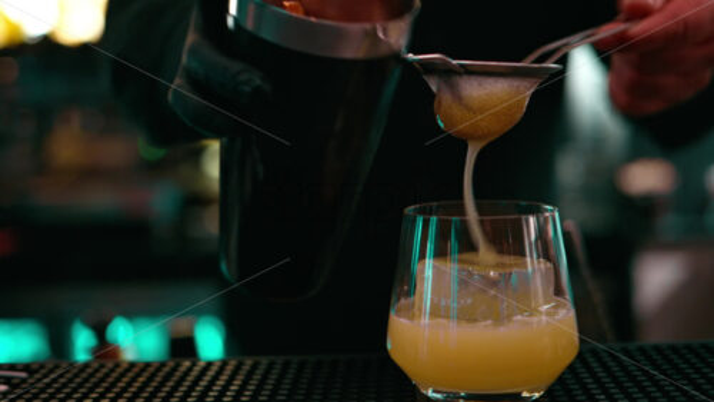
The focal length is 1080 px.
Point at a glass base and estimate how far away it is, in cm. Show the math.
Pixel: (480, 396)
Endpoints: (421, 392), (539, 396)
Size in pixels = sqrt((539 - 421)**2 + (396 - 392)**2) = 118 px
Real size ~ 5.6 cm
Depth = focal length * real size / size in pixels = 1080 * 5.6 / 118 = 51.3 cm
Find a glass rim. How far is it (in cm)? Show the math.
Pixel: (496, 202)
Endpoints: (403, 211), (557, 209)
Size in pixels = sqrt((557 - 403)**2 + (211 - 209)**2) = 154 px
Real size ~ 7.5 cm
Depth = focal length * real size / size in pixels = 1080 * 7.5 / 154 = 52.6 cm
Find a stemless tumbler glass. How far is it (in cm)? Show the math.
Pixel: (481, 302)
Endpoints: (477, 203), (487, 399)
Size in pixels = sqrt((487 - 477)**2 + (399 - 203)**2) = 196 px
Real size ~ 9.0 cm
Depth = focal length * real size / size in pixels = 1080 * 9.0 / 196 = 49.6 cm
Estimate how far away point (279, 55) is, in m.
0.534
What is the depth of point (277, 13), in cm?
51.7
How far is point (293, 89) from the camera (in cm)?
55.3
